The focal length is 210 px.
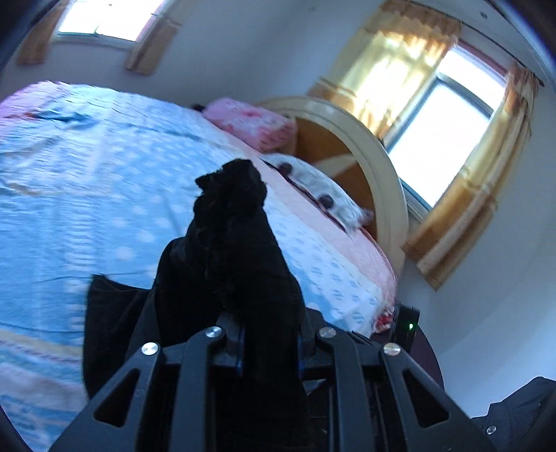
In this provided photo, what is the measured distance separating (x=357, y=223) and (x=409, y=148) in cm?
72.9

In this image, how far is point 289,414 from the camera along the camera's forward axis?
7.3cm

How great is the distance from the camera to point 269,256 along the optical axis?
0.321 feet

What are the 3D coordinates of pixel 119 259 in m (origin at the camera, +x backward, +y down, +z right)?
(-0.255, 0.032, -0.224)

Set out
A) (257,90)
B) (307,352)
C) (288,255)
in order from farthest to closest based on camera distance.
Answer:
1. (257,90)
2. (288,255)
3. (307,352)

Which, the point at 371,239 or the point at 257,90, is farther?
the point at 257,90

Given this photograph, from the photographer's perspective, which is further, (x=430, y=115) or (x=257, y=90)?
(x=257, y=90)

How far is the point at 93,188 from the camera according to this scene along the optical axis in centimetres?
30.1

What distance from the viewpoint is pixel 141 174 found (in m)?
0.421

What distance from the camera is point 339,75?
3.830 ft

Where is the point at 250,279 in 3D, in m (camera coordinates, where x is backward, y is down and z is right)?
(-0.094, 0.018, -0.009)

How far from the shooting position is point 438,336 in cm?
86.6

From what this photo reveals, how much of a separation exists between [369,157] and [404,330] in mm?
1182

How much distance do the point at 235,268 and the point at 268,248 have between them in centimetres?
1.8

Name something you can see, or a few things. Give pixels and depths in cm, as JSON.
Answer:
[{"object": "pants", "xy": [233, 243], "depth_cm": 9.6}, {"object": "white pillow", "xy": [320, 184], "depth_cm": 97.7}, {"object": "pink pillow", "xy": [254, 122], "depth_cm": 116.9}, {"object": "curved wooden headboard", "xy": [375, 156], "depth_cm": 108.9}]

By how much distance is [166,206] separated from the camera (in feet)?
1.304

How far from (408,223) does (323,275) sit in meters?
0.871

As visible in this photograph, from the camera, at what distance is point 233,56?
5.414 feet
